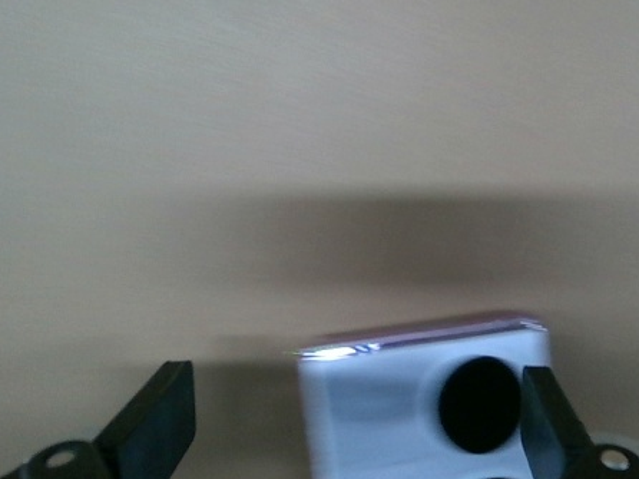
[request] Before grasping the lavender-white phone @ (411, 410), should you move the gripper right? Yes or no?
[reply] Yes.
